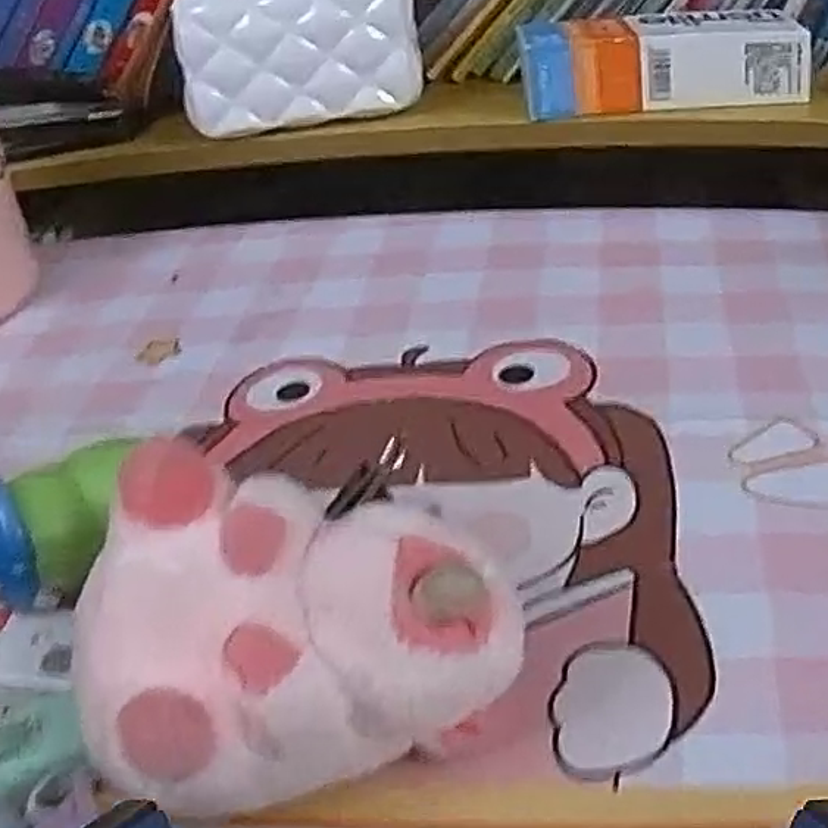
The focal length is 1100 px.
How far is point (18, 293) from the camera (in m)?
0.505
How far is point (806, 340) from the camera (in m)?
0.409
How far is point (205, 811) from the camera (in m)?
0.230
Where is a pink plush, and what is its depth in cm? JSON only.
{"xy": [262, 653], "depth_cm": 22.9}
